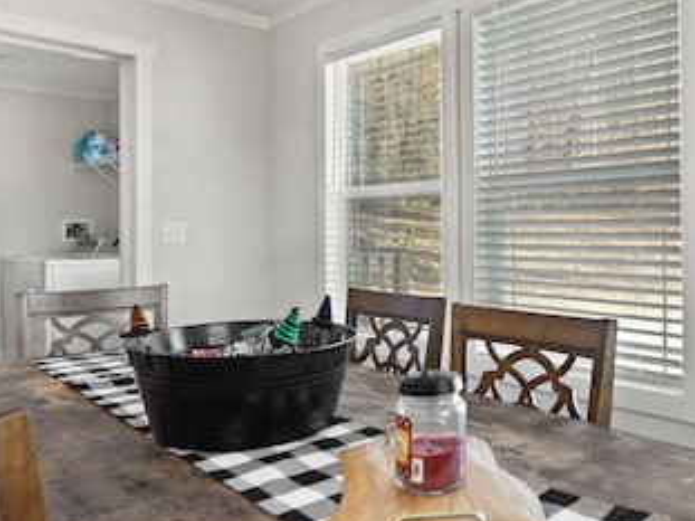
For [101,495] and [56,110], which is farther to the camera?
[56,110]

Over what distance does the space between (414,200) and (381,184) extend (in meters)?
0.27

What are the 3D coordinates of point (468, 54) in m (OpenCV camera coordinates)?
(0.51, -0.86, 2.76)

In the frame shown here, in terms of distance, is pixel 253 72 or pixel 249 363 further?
pixel 253 72

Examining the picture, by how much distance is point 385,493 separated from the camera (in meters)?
0.99

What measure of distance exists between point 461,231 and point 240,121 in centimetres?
179

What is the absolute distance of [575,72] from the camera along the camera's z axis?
2.36 metres

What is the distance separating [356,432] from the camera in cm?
135

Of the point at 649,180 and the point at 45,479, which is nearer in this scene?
the point at 45,479

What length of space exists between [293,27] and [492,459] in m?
3.30

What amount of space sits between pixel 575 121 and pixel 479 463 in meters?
1.64

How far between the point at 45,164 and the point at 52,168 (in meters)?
0.06

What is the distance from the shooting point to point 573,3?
7.72ft

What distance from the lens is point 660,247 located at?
2.09 meters

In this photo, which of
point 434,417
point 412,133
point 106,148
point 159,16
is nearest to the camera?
point 434,417

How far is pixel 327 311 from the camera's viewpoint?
1589 millimetres

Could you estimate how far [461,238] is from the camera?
282cm

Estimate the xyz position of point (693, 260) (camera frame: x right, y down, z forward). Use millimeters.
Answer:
(1075, 1, 1957)

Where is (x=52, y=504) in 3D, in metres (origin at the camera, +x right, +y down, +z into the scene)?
(-0.42, 0.35, 1.09)

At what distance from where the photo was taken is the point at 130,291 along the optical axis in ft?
8.64

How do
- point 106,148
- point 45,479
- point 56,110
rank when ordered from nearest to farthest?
point 45,479
point 106,148
point 56,110

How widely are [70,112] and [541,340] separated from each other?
603 cm

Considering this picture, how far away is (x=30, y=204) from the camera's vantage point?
6473mm
